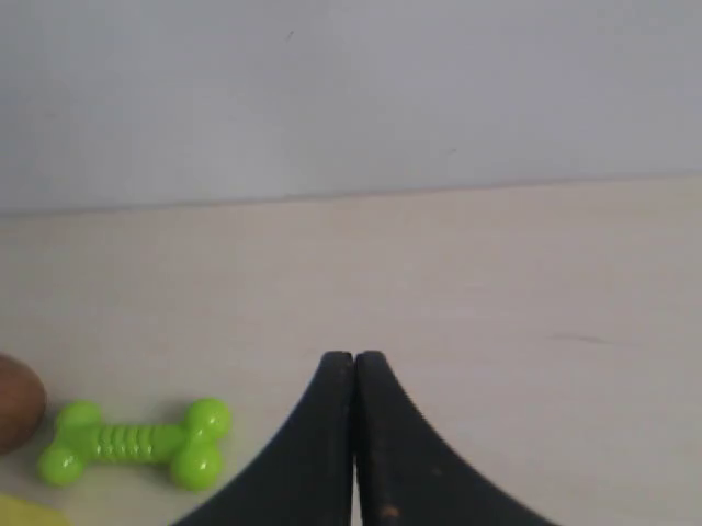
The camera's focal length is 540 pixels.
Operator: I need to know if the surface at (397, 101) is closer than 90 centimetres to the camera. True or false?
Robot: True
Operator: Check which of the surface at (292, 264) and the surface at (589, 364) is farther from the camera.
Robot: The surface at (292, 264)
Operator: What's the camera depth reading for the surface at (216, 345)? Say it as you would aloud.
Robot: Forty-three centimetres
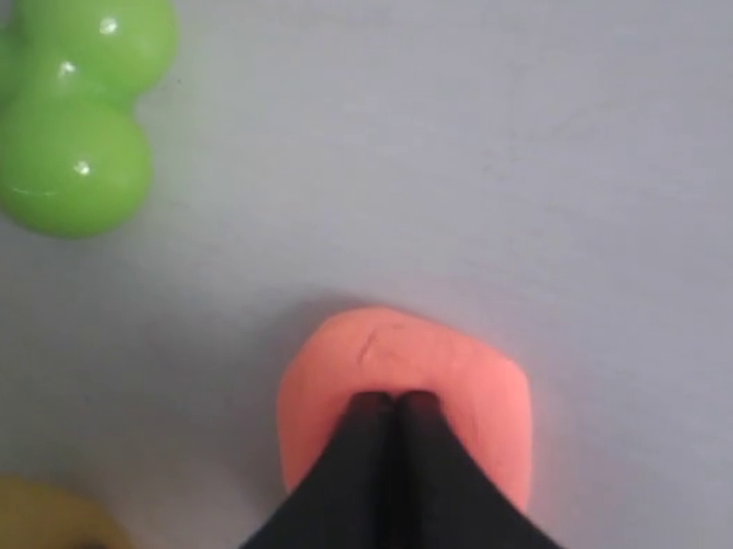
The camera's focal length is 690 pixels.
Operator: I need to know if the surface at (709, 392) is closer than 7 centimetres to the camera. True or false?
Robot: False
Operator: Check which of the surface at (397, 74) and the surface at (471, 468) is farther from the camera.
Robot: The surface at (397, 74)
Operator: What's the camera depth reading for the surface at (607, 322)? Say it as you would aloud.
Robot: Thirteen centimetres
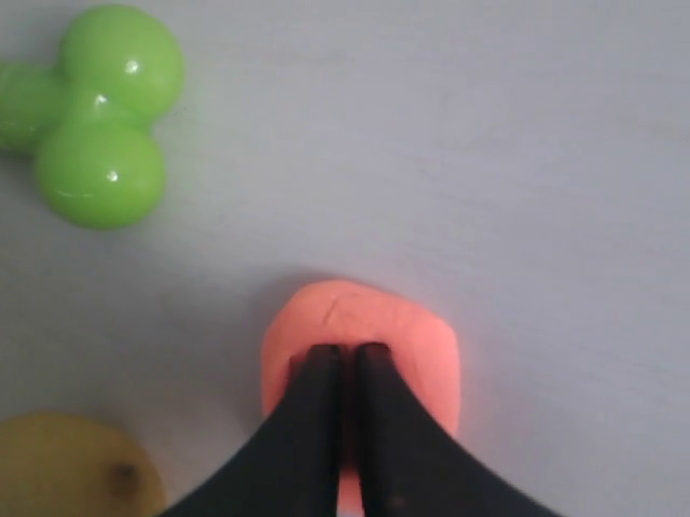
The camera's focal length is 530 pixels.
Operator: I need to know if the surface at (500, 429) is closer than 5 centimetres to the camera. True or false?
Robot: False
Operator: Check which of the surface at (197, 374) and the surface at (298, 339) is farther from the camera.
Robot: The surface at (197, 374)
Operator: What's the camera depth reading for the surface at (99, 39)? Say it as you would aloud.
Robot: Thirteen centimetres
